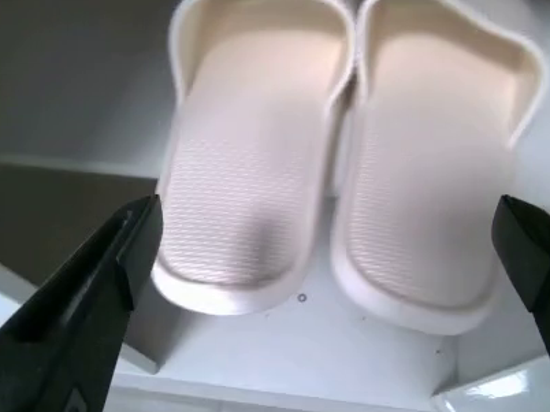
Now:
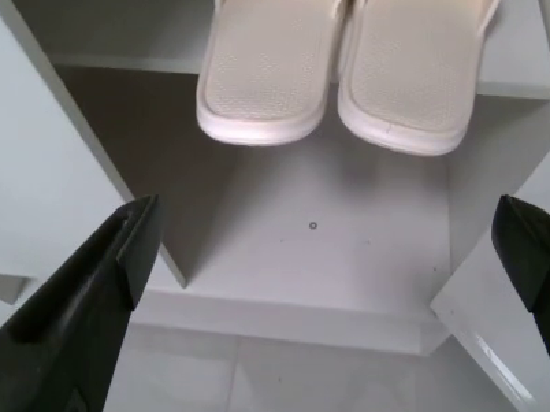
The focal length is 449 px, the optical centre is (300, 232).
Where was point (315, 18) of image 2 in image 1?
[302, 122]
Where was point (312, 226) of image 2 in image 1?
[301, 299]
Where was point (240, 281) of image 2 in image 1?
[216, 367]
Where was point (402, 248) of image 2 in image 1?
[401, 328]
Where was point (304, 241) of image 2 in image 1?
[289, 319]
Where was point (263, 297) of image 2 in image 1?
[242, 387]
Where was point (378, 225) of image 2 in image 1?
hidden
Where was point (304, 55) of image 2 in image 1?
[287, 177]
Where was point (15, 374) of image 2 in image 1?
on the gripper
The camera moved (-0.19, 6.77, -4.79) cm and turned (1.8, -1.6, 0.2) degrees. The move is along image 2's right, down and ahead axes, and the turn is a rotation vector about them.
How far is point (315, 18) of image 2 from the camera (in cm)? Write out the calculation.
In image 1: (302, 122)
Lens distortion: small
Corrected for the turn = (302, 122) rotated by (-1.8, 1.6, -0.2) degrees = (314, 137)
Disparity in y = 137 − 18 = 119 px
Pixels from centre = 137 − 232 = -95 px
Depth = (focal length × move down − pixels from centre × move ahead) ÷ disparity = (449 × 6.77 − (-95) × (-4.79)) ÷ 119 = (3039.73 − 455.05) ÷ 119 = 2584.68 ÷ 119 = 21.7 cm
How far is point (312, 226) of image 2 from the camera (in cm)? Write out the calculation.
In image 1: (301, 299)
Lens distortion: small
Corrected for the turn = (301, 299) rotated by (-1.8, 1.6, -0.2) degrees = (314, 314)
Disparity in y = 314 − 226 = 88 px
Pixels from centre = 314 − 232 = 82 px
Depth = (focal length × move down − pixels from centre × move ahead) ÷ disparity = (449 × 6.77 − 82 × (-4.79)) ÷ 88 = (3039.73 − (-392.78)) ÷ 88 = 3432.51 ÷ 88 = 39.0 cm
